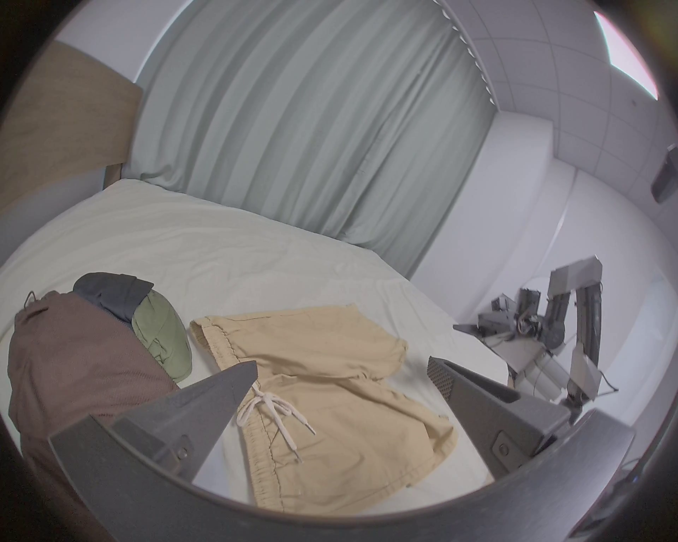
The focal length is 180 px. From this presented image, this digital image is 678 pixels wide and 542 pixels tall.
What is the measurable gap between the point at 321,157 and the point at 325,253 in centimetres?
63.1

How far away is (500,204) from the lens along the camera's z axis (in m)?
1.634

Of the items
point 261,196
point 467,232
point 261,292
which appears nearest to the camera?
point 261,292

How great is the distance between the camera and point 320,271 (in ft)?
2.428

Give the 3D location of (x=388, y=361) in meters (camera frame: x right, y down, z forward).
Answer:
(0.115, 0.210, 0.394)

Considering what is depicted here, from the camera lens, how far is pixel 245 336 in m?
0.245

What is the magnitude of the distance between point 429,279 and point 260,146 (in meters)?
2.155

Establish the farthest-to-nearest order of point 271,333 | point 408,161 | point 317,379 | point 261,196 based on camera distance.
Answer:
point 408,161 → point 261,196 → point 271,333 → point 317,379

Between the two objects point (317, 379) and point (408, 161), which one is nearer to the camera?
point (317, 379)

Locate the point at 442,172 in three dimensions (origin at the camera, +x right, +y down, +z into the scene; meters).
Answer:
(1.067, -1.021, 1.584)

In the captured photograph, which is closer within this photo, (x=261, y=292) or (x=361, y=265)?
(x=261, y=292)

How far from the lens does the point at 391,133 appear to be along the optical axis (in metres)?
1.103

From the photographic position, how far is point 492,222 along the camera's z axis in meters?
1.701

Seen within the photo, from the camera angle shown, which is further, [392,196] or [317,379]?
[392,196]

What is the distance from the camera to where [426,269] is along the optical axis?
83.72 inches

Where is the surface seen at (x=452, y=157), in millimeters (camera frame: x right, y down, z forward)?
(1189, -1190, 1530)

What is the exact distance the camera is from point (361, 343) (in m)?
0.441

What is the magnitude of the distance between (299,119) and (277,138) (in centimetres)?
17.4

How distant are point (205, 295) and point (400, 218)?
5.632 ft

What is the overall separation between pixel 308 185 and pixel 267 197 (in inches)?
10.94

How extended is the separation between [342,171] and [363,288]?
897mm

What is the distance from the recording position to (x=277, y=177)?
1.015 meters

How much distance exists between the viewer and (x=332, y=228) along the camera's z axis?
141.6 centimetres
